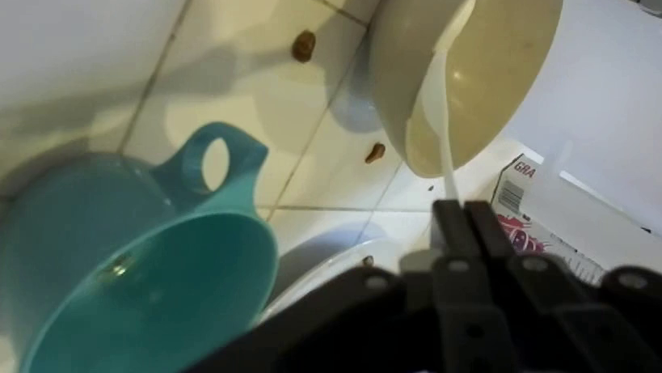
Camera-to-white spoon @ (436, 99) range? approximately 26.2 centimeters
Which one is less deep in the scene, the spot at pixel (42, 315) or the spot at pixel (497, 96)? the spot at pixel (42, 315)
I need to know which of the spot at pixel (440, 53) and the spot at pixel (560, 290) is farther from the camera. the spot at pixel (440, 53)
